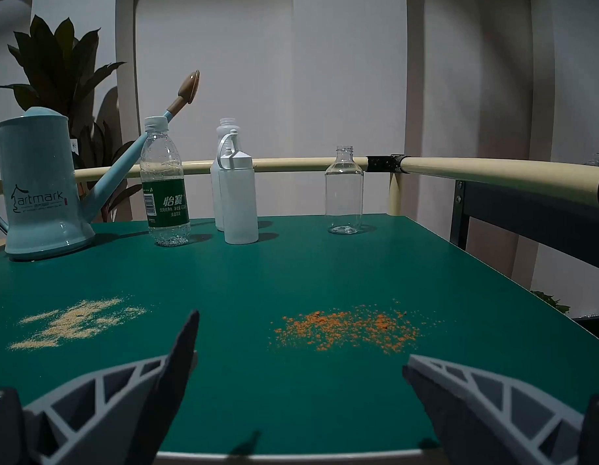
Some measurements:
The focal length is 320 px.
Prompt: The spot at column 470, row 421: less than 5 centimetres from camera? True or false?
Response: False

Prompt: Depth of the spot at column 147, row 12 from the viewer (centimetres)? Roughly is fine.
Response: About 151 centimetres

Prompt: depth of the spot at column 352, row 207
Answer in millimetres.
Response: About 515 millimetres

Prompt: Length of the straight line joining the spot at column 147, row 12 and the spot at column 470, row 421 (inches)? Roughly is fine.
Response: About 80 inches

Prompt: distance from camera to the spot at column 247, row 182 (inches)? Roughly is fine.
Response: About 18 inches

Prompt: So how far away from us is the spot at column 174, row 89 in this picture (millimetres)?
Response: About 1591 millimetres

